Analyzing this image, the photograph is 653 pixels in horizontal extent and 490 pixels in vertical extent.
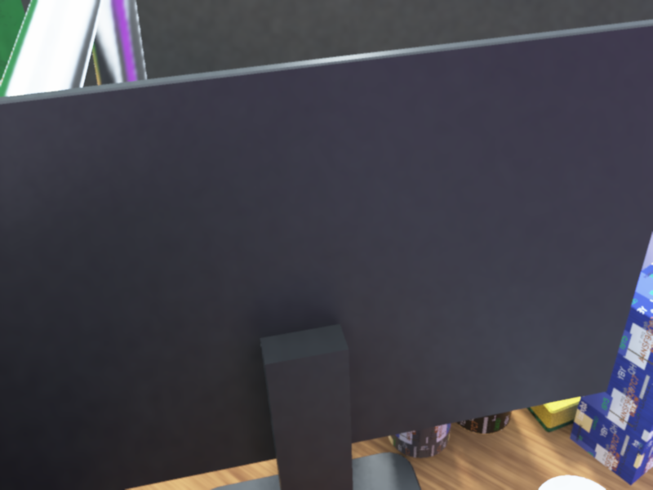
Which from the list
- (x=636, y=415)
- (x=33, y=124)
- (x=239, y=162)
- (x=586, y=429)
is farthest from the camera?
(x=586, y=429)

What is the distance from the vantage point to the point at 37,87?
588 millimetres

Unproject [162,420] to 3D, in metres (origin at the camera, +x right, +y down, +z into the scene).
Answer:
(-0.116, 0.124, 0.485)

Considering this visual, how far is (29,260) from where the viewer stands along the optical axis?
0.390 metres

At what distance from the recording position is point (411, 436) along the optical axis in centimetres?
68.4

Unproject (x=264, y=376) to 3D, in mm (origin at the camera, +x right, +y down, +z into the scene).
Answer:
(-43, 92, 482)

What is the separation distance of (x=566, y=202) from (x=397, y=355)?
158mm

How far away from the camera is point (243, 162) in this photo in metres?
0.383

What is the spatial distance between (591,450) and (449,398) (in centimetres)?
25.2

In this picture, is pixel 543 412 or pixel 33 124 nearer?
pixel 33 124

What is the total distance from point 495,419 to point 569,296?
0.836 feet

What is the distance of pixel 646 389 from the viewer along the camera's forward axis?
0.608m

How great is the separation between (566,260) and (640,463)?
295mm

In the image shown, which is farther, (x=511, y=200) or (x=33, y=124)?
(x=511, y=200)

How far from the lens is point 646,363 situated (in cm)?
59.7

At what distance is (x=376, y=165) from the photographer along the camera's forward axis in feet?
1.319

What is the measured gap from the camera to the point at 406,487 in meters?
0.670

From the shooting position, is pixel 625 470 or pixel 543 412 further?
pixel 543 412

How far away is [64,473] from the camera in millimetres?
495

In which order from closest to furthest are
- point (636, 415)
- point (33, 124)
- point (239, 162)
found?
point (33, 124), point (239, 162), point (636, 415)

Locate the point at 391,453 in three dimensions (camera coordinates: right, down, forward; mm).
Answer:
(66, 214, 702)

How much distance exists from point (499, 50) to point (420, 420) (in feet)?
0.984

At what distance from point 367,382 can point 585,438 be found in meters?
0.316
